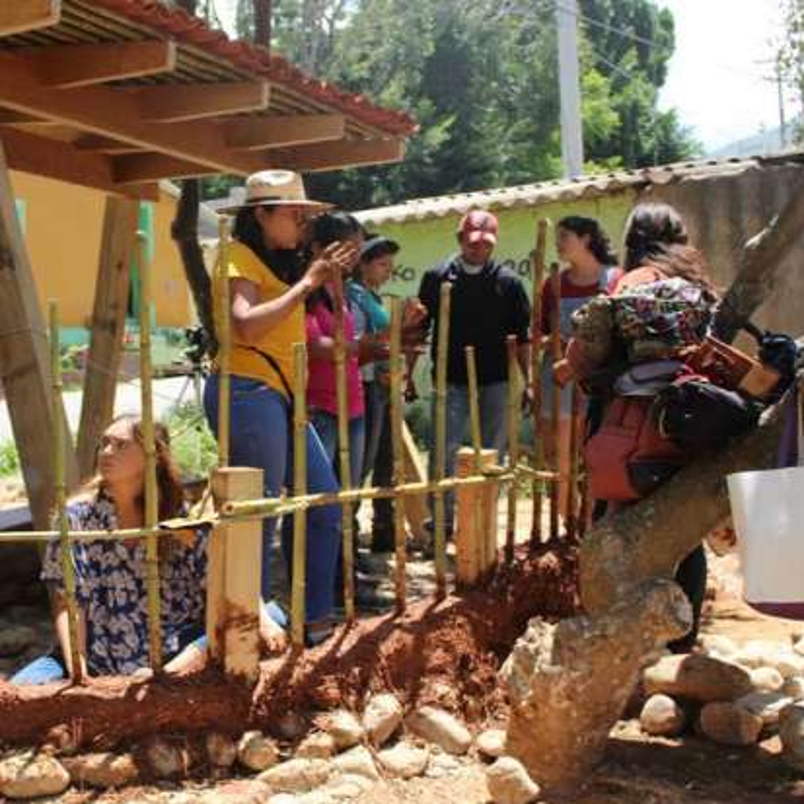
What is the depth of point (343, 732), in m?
3.635
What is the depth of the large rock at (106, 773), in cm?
342.0
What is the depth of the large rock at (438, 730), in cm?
382.4
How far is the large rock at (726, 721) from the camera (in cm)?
386.1
